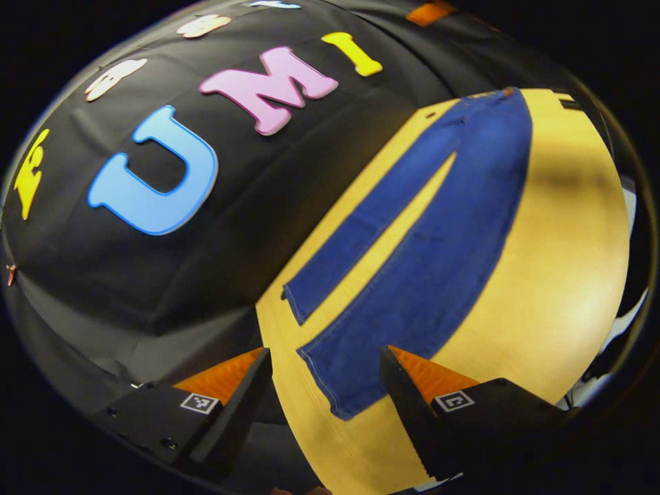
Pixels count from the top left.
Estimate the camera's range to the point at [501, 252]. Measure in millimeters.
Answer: 213 mm or so.
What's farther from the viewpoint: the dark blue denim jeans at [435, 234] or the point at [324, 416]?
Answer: The dark blue denim jeans at [435, 234] is further away.
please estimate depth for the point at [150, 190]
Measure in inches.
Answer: The point at [150, 190] sits about 14.5 in away.
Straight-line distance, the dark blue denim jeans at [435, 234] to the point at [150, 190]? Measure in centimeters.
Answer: They're about 59.7 cm apart.
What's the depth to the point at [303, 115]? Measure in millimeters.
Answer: It's roughly 504 mm from the lens.
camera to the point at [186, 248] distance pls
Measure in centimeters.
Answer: That's 45.7 cm.
